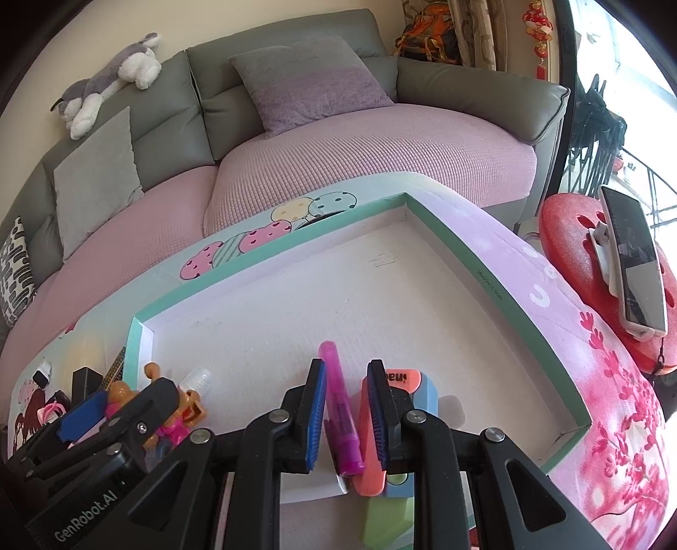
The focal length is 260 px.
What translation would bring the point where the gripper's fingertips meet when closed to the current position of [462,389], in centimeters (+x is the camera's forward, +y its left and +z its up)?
(1.0, -7.1, -1.8)

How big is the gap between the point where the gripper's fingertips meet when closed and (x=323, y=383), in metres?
0.03

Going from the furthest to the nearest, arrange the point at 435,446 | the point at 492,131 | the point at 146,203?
1. the point at 146,203
2. the point at 492,131
3. the point at 435,446

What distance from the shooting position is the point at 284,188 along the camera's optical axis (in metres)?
0.38

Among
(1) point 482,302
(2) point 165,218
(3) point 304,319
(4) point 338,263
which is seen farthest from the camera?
(2) point 165,218

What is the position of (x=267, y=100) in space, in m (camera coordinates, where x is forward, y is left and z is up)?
(0.547, 0.210, 0.550)

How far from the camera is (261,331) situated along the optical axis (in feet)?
0.63

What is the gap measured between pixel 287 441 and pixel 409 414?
0.04m

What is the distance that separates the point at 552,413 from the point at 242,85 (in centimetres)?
104.2

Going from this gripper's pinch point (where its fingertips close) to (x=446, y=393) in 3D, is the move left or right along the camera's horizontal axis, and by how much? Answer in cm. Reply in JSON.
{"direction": "right", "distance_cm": 6.1}

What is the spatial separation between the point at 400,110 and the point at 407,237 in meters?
0.61

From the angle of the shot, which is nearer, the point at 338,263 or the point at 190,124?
the point at 338,263

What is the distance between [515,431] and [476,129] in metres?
0.63

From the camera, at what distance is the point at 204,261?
0.27 metres

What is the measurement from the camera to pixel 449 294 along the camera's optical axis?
0.18 m

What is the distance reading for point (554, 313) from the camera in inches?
5.99

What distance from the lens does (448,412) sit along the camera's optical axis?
133mm

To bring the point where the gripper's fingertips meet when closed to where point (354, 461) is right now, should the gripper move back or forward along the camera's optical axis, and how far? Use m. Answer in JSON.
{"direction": "back", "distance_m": 0.028}

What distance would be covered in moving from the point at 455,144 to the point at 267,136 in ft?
1.56

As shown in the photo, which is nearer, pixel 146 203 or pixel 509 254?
pixel 509 254

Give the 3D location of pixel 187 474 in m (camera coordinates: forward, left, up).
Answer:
(0.049, 0.042, -0.048)

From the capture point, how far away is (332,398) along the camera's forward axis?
0.13 m

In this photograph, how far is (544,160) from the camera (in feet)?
1.69

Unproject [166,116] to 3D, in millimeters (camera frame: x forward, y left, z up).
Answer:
(584, 619, 641)

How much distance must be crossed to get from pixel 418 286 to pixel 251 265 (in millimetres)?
140

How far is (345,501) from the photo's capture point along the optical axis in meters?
0.11

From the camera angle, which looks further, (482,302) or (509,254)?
(509,254)
